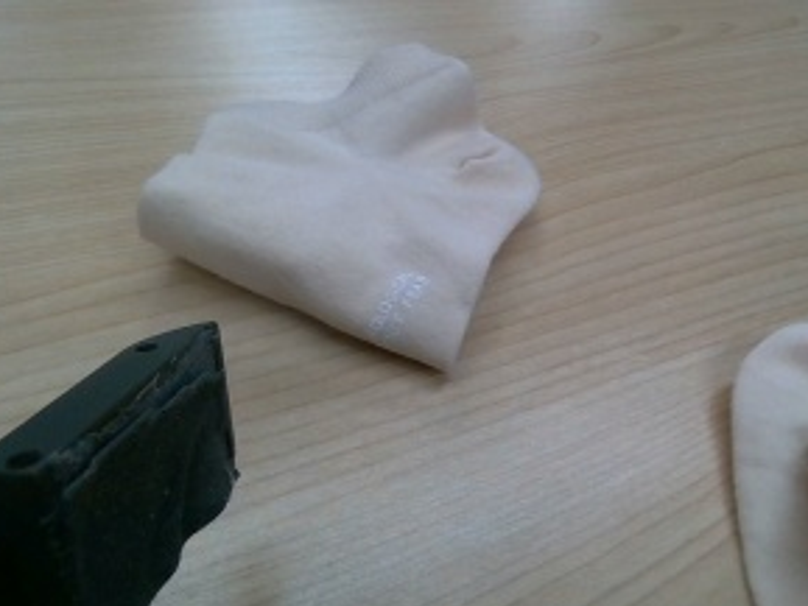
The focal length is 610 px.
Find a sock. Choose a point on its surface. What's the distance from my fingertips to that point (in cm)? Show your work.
Where the fingertips would meet: at (516, 375), depth ≈ 11.4 cm
Sock: at (348, 202), depth ≈ 15.4 cm
Ahead = object depth - fingertip depth = 15.4 - 11.4 = 4.0 cm
Right of the fingertips ≈ -3.9 cm
Down from the fingertips ≈ -4.1 cm
Distance = √(ahead² + right² + down²) = √(4.0² + (-3.9)² + (-4.1)²) = 6.9 cm
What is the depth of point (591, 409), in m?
0.150
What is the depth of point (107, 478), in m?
0.063
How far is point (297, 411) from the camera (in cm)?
13.8
